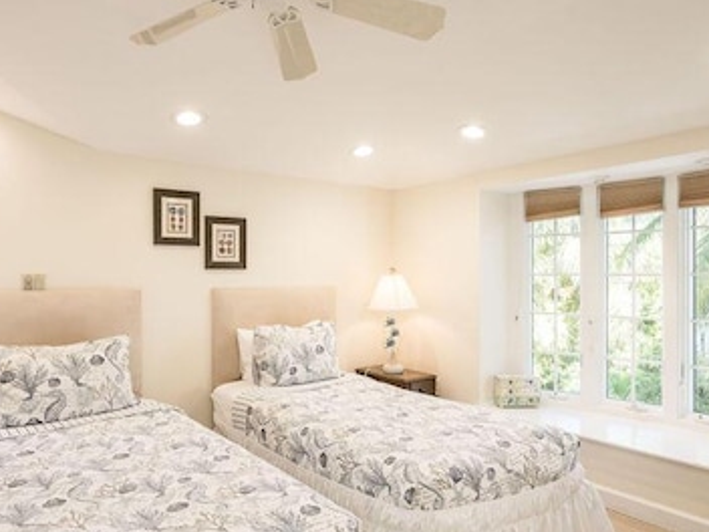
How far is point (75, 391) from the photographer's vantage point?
2.57 m

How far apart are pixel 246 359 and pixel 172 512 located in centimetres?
199

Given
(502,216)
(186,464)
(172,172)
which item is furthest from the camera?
(502,216)

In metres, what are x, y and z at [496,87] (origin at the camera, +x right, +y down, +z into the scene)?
(0.67, -0.86, 2.61)

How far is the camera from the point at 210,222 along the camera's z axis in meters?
3.73

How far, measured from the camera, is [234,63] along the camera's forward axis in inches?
91.9

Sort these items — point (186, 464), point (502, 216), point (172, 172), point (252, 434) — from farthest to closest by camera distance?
point (502, 216) > point (172, 172) > point (252, 434) > point (186, 464)

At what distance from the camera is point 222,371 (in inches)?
146

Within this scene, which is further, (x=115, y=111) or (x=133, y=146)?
(x=133, y=146)

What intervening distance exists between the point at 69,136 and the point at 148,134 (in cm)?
51

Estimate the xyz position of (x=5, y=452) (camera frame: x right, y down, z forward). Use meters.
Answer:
(-1.46, 0.77, 2.09)

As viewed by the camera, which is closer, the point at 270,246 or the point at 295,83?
the point at 295,83

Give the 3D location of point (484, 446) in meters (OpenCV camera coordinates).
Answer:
(0.55, 0.79, 2.34)

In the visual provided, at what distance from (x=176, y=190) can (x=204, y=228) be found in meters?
0.33

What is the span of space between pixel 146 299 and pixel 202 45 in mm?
1863

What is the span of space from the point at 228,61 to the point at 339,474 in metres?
1.90

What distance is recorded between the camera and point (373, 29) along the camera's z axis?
6.78ft

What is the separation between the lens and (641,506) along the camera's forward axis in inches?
124

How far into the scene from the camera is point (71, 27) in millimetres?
2007

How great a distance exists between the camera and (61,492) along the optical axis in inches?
68.3

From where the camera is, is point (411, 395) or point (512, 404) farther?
point (512, 404)

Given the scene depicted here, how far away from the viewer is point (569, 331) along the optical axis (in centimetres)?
419

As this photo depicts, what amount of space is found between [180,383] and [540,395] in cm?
274
